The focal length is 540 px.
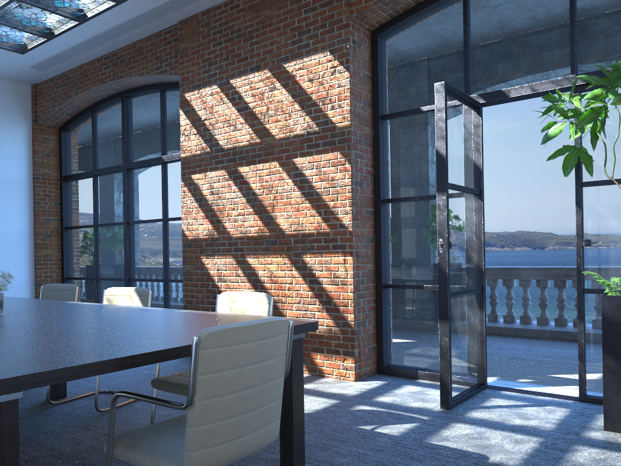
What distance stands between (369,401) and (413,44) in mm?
3291

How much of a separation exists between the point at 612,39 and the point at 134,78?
220 inches

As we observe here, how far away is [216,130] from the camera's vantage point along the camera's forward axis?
19.9 feet

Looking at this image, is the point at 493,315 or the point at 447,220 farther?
the point at 493,315

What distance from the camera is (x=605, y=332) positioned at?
3.49 metres

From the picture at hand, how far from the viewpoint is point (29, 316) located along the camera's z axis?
3515 mm

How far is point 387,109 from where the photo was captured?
526cm

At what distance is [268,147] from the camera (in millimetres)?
5569

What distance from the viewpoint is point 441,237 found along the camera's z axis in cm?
404

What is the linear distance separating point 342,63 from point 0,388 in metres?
4.18

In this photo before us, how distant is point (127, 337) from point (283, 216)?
3.09m

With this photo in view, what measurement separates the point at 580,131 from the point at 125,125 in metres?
6.22

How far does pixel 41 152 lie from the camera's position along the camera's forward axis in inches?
343

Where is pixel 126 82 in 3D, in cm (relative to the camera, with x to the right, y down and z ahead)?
(-253, -236, 740)

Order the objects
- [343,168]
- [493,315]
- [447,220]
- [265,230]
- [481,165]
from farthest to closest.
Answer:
[493,315] > [265,230] > [343,168] > [481,165] > [447,220]

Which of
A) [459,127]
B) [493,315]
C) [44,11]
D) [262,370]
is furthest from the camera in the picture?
[493,315]

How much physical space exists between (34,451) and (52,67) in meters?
6.43

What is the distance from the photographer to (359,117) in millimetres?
5079

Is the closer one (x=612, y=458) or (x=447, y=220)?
(x=612, y=458)

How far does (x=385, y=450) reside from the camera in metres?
3.22

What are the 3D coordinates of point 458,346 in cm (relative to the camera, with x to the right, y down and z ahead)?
(117, 73, 425)

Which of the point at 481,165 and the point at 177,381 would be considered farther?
the point at 481,165

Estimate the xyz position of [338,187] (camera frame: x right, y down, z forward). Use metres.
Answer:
(0.26, -0.63, 5.04)
